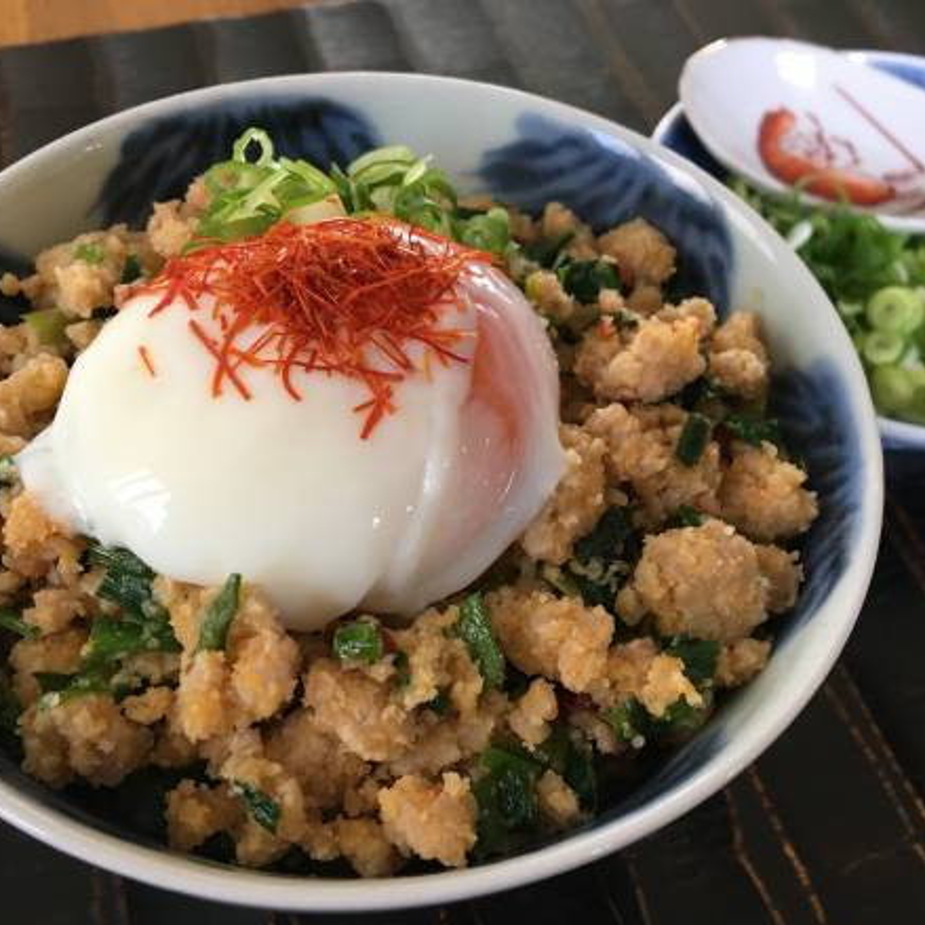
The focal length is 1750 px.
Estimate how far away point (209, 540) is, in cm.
21.2
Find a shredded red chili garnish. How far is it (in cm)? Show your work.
Location: (325, 302)
Edge pixels: (131, 293), (451, 302)
Size in the image = sqrt((451 - 131)^2 + (302 - 293)^2) = 320 px
Physical size: about 4.1 cm
Distance = focal length * physical size / size in the image = 1750 * 4.1 / 320 = 22.4 cm
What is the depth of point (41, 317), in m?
0.244
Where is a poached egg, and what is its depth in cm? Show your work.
Location: (308, 456)
Edge pixels: (17, 460), (561, 451)
Size in the image = sqrt((561 - 17)^2 + (460 - 451)^2) = 544 px
Physical size: about 6.8 cm
Distance = focal length * physical size / size in the image = 1750 * 6.8 / 544 = 21.9 cm
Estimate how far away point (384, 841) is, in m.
0.206
